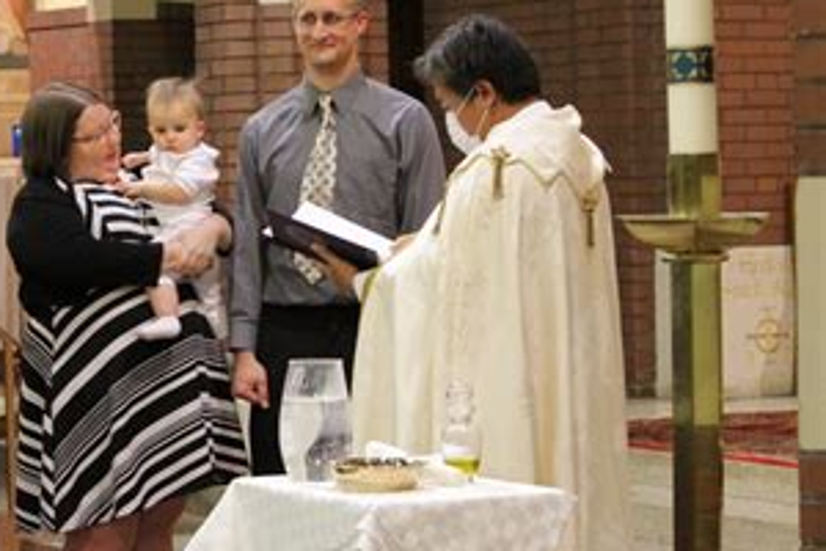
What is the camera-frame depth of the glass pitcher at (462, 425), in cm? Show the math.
Opposite edges: (455, 385), (465, 475)
Actual span across the view ≈ 18.8 cm
Apparent span = √((465 − 455)² + (475 − 385)²) = 91 px
Focal length ≈ 3320 px
Distance from the camera = focal length × actual span / apparent span = 3320 × 18.8 / 91 = 685.9 cm
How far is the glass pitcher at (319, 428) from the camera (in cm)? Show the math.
Opposite edges: (315, 358), (314, 481)
Actual span across the view ≈ 25.9 cm
Apparent span = √((315 − 314)² + (481 − 358)²) = 123 px
Distance from the camera = focal length × actual span / apparent span = 3320 × 25.9 / 123 = 699.1 cm
